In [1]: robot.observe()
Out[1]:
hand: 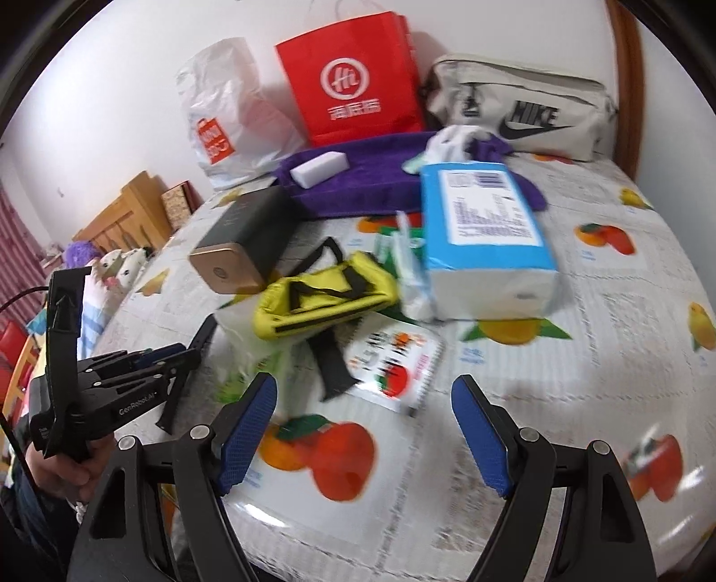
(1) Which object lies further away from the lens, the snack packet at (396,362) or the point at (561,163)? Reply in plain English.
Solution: The point at (561,163), it's more distant.
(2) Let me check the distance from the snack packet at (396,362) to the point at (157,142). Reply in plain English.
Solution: Straight line: 104.9 cm.
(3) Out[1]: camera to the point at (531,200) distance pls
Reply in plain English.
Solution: Somewhere near 26.2 cm.
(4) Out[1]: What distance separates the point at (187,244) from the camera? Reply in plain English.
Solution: Estimated at 41.6 cm.
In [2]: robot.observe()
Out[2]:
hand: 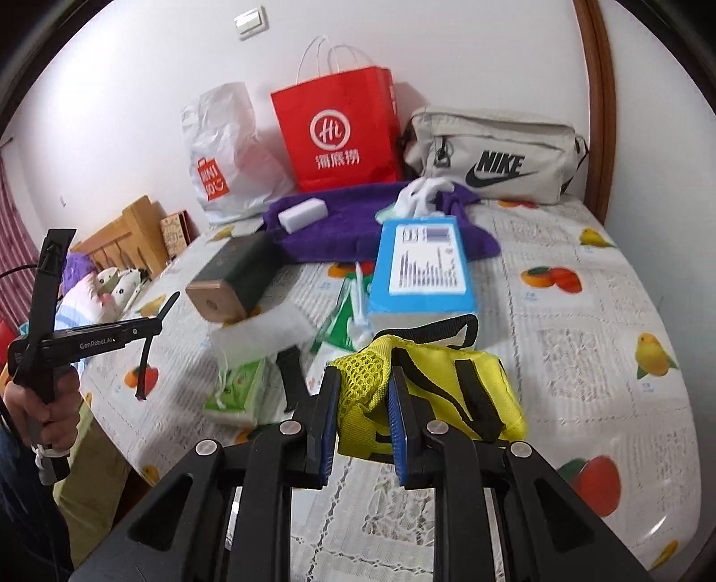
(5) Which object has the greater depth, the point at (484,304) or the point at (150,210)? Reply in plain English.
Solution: The point at (150,210) is the more distant one.
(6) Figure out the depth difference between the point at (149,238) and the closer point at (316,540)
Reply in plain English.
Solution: The point at (149,238) is 67.8 cm farther back.
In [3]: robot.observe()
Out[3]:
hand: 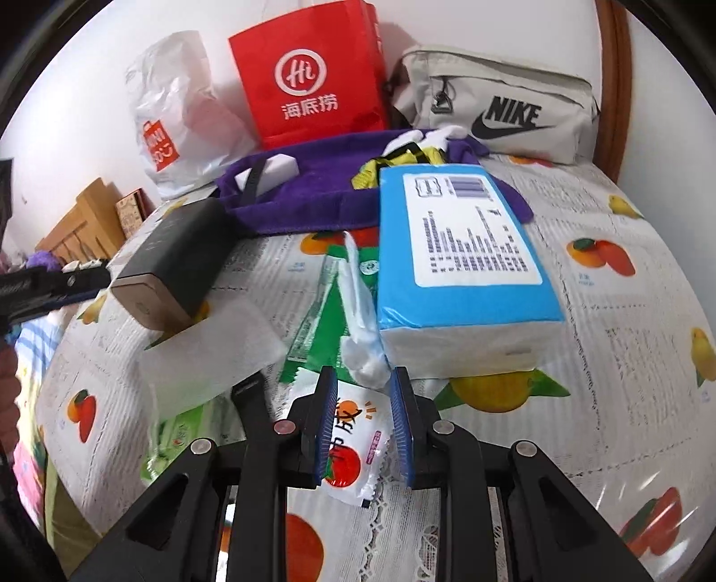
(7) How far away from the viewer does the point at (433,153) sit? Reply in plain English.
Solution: Depth: 25.1 cm.
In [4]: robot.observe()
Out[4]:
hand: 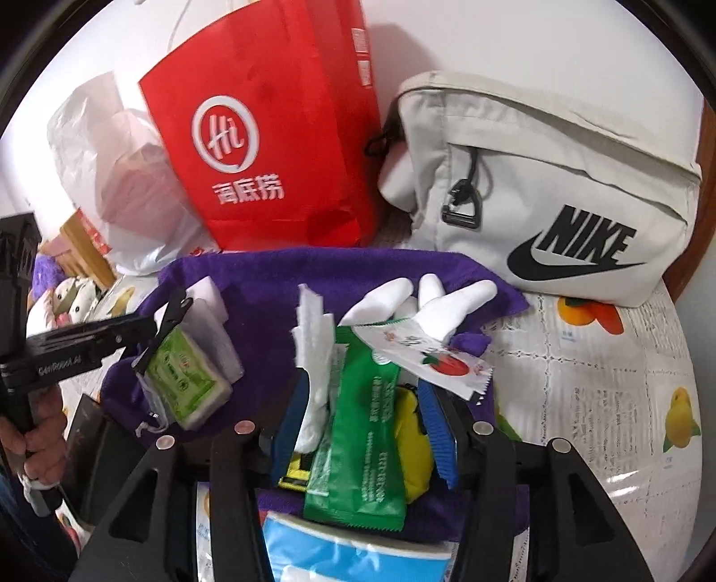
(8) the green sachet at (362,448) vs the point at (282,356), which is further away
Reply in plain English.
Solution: The farther one is the point at (282,356).
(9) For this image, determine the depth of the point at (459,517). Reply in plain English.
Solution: It's roughly 10.9 cm from the lens.
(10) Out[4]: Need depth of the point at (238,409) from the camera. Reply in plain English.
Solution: About 19.3 cm from the camera.
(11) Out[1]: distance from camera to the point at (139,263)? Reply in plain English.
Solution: Roughly 95.4 cm from the viewpoint.
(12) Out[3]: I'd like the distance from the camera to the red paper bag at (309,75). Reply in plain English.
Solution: Depth: 31.4 cm.
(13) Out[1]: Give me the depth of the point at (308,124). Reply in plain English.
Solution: Close to 46.2 cm.
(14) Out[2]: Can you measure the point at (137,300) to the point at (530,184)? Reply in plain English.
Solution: Somewhere around 81.2 cm.
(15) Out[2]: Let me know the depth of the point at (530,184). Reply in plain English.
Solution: The depth is 41.2 cm.
